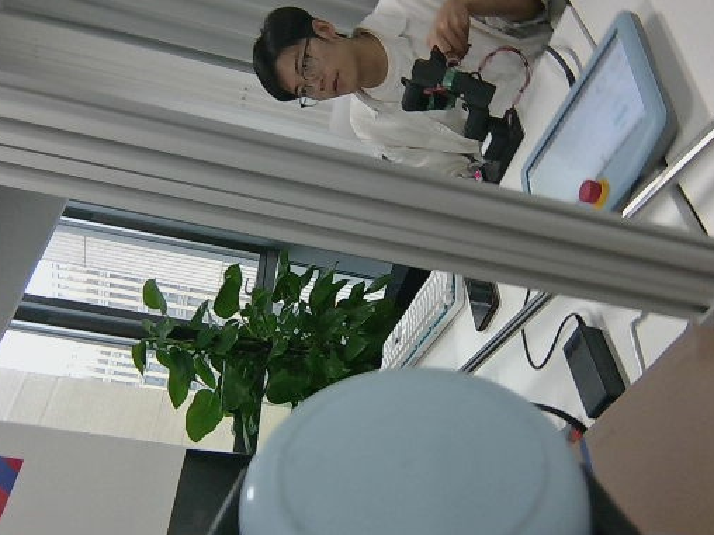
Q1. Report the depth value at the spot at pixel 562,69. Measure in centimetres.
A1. about 100.8cm

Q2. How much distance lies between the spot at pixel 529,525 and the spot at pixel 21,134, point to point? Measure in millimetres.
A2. about 355mm

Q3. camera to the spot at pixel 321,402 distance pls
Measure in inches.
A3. about 5.1in

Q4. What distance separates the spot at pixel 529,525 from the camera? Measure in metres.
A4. about 0.104m

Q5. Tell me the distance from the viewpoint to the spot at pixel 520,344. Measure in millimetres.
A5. about 979mm

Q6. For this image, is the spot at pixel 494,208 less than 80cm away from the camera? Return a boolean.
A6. true

